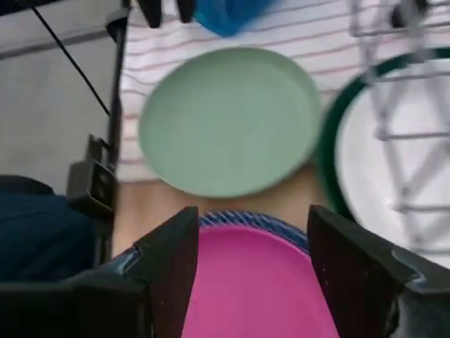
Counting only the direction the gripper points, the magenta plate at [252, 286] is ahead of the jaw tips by 110 millimetres.
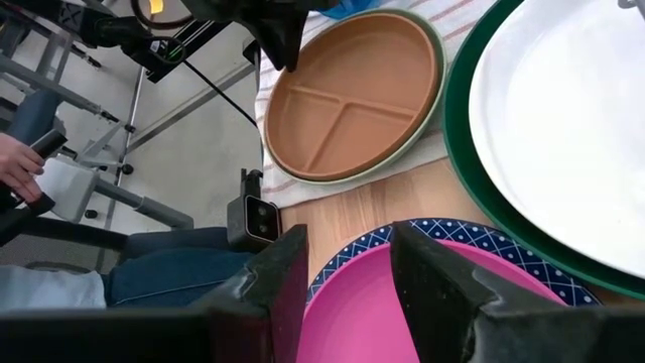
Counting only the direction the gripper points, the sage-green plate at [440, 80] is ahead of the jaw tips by 184 millimetres.
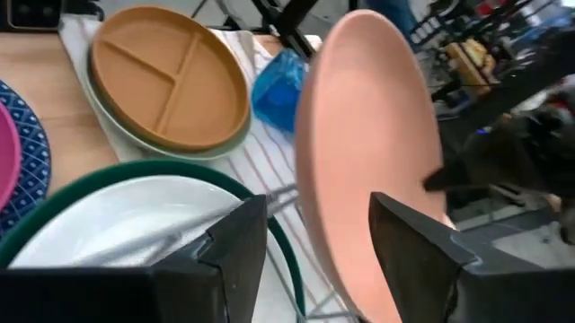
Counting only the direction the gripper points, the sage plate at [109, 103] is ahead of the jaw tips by 193 millimetres.
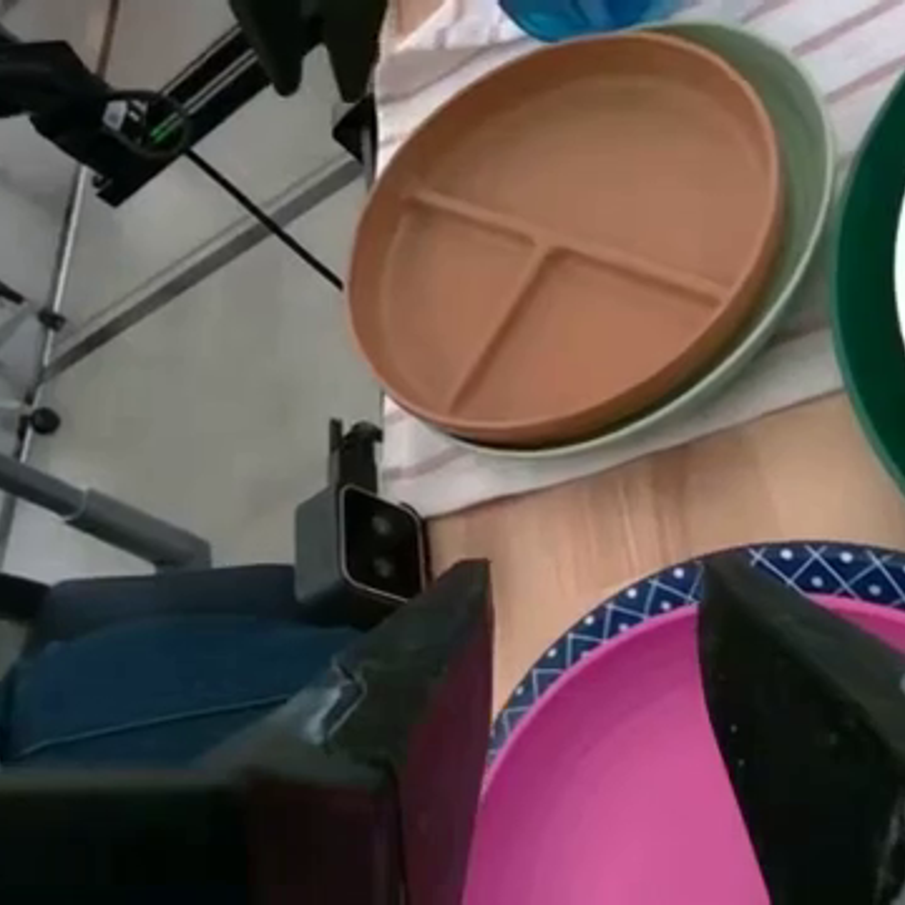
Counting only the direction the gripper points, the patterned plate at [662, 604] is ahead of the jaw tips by 125 millimetres.
